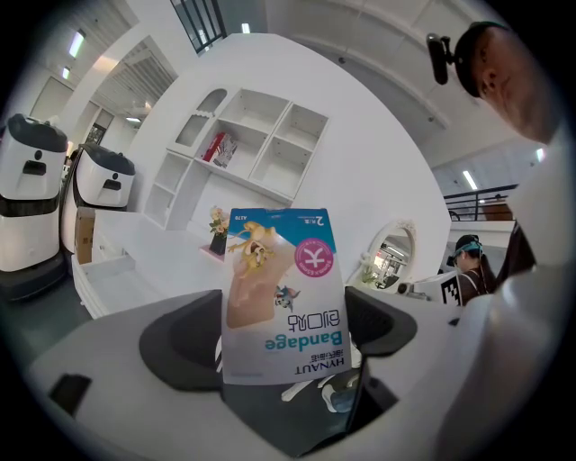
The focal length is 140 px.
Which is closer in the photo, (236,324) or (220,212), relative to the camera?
(236,324)

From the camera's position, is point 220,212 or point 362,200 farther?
point 362,200

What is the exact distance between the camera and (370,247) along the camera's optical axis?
1.02 metres

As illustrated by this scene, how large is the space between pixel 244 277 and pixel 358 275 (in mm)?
1096

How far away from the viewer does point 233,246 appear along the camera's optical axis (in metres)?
0.10

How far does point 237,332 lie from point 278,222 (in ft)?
0.30

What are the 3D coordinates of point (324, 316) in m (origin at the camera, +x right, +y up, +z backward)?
(0.027, -0.064, -0.086)

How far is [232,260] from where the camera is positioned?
0.10 metres

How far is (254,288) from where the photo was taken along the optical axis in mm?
94

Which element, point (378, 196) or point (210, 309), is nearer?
point (210, 309)

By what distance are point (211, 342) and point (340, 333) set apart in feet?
0.30

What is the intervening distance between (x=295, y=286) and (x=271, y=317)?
1.11 inches

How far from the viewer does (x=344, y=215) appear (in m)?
1.00

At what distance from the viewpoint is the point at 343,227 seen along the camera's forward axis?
39.61 inches

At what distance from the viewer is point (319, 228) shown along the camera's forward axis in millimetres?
113

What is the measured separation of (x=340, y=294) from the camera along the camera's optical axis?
92mm

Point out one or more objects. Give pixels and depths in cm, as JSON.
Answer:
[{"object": "box", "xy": [283, 293], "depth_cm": 9.4}]

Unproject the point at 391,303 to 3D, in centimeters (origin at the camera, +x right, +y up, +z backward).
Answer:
(5.5, -4.0, -5.6)
